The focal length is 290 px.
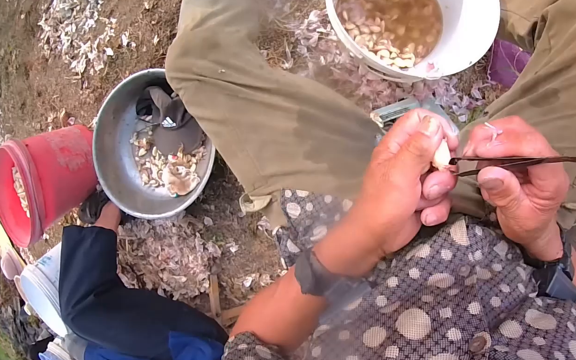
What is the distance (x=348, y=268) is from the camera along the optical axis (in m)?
0.248

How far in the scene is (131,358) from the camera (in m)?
0.521

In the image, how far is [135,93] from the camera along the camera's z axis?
71.2 cm

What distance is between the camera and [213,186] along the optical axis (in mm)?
844

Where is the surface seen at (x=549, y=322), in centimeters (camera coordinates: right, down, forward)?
(19.2, 10.4, 12.6)

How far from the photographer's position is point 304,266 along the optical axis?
265 mm

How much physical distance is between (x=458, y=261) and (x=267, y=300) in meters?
0.207

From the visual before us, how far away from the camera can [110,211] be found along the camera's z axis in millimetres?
792

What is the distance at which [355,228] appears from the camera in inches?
9.11

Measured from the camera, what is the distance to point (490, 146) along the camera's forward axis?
165 millimetres

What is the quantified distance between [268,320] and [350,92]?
52.9 cm

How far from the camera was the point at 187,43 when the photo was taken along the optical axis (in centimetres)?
37.5

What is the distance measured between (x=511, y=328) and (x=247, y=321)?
11.09 inches

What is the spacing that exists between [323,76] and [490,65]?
44.2 centimetres

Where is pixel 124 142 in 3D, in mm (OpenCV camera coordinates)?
(-493, -121, 753)

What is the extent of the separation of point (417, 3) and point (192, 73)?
500mm

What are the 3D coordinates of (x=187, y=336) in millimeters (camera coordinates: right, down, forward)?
(-292, 407, 664)

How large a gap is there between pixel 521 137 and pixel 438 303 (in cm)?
14.0
